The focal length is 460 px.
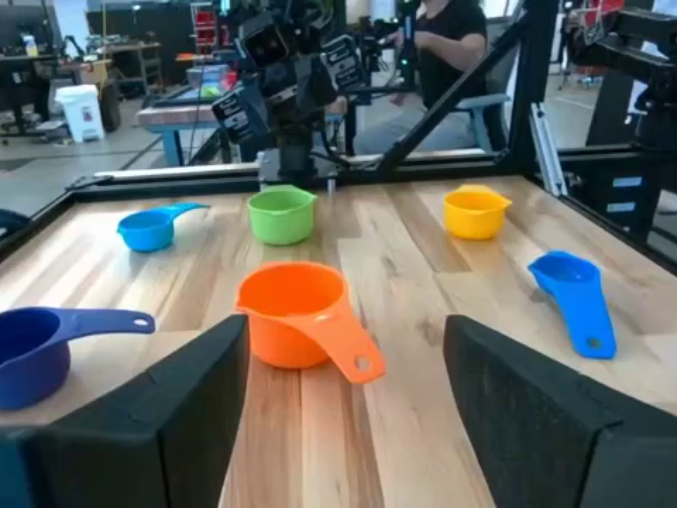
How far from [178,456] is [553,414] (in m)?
0.055

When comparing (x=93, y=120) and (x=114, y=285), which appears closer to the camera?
(x=114, y=285)

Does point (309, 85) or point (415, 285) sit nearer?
point (415, 285)

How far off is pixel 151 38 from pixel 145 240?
4.750 meters

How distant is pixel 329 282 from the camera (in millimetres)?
373

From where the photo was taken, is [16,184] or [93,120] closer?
[16,184]

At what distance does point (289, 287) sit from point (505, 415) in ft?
1.029

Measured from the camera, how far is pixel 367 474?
26.5cm

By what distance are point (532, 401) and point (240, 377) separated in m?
0.055

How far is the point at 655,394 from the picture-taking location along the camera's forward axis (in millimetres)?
317

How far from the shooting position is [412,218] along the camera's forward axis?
61.6 cm

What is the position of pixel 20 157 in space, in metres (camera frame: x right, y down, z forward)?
(-3.007, -0.914, 4.112)

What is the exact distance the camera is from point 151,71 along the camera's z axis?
463.1cm

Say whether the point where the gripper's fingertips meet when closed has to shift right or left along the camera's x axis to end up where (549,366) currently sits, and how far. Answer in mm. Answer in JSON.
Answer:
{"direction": "right", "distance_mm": 33}

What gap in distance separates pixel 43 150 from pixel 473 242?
16.247 feet

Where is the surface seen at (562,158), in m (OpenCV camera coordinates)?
(0.373, -0.159, 0.785)

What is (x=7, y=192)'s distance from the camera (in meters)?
3.246

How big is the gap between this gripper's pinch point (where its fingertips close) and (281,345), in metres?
0.229

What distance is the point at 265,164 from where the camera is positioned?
0.784 m

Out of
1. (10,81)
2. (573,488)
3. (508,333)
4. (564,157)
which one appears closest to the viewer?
(573,488)

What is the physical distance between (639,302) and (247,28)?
485 millimetres

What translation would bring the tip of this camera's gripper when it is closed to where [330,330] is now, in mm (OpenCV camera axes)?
(-9, 32, 199)

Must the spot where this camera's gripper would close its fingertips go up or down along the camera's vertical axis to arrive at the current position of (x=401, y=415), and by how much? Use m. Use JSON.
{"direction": "down", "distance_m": 0.087}

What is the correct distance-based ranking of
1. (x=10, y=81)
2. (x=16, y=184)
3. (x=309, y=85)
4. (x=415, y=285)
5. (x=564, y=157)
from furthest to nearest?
1. (x=10, y=81)
2. (x=16, y=184)
3. (x=564, y=157)
4. (x=309, y=85)
5. (x=415, y=285)

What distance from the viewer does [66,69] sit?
4.308 m

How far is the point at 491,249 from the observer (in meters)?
0.523

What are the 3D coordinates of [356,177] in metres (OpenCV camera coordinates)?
(0.027, -0.125, 0.746)
